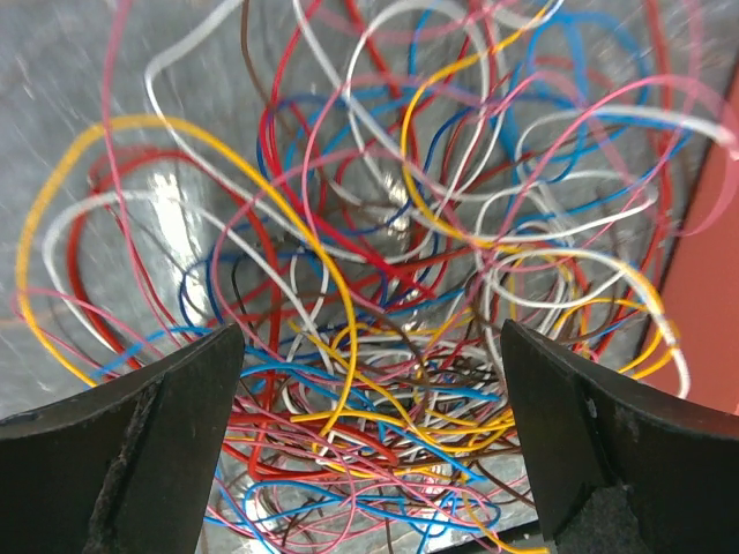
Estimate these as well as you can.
which is nearer, the surface at (126,201) or the surface at (333,328)
(A) the surface at (333,328)
(B) the surface at (126,201)
Answer: B
Of the surface at (66,124) and the surface at (498,58), which one is farther from the camera?
(A) the surface at (66,124)
(B) the surface at (498,58)
Answer: B
Looking at this photo, is the surface at (277,182) farther from the camera than the surface at (681,118)?
(A) No
(B) Yes
Answer: A
Let me know whether the surface at (717,373) is farther from the camera than 50 centimetres.
(A) No
(B) Yes
Answer: A
